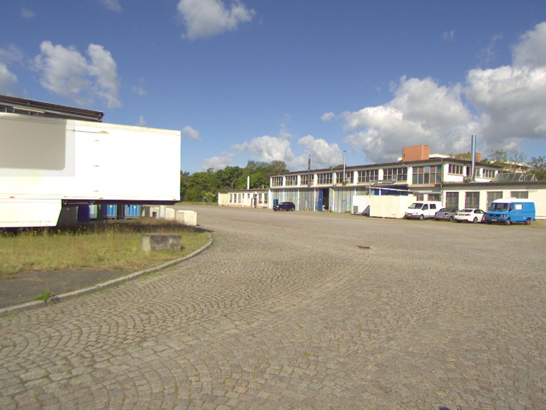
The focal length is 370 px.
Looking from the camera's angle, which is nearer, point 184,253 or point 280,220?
point 184,253

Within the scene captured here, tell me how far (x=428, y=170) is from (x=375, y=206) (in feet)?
29.8

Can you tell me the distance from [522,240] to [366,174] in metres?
41.0

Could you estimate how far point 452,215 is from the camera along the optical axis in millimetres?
38030

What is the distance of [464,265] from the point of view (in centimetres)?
951

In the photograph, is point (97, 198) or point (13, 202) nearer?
point (13, 202)

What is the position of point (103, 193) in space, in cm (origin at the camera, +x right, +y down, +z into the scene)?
(-566, -37, 1191)

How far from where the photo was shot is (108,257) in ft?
26.4

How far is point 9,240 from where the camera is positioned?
935 cm

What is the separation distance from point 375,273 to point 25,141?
12.5 metres

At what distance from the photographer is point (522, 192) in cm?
3954

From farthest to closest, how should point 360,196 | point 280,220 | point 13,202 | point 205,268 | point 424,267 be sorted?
point 360,196 > point 280,220 > point 13,202 > point 424,267 > point 205,268

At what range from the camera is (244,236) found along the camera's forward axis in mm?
15363

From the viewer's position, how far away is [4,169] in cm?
1048

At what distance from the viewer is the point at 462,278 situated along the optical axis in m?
7.78

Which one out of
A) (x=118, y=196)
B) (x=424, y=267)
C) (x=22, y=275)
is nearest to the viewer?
(x=22, y=275)

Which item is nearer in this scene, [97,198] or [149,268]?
[149,268]

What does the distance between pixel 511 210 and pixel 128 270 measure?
37796 mm

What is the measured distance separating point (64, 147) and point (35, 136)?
259 centimetres

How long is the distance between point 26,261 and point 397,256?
959cm

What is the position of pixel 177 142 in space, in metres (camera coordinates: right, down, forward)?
(-3.48, -2.18, 13.19)

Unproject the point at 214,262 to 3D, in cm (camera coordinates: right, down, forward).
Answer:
(-143, 135, 890)

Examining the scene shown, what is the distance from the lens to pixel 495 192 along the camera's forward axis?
41.6m
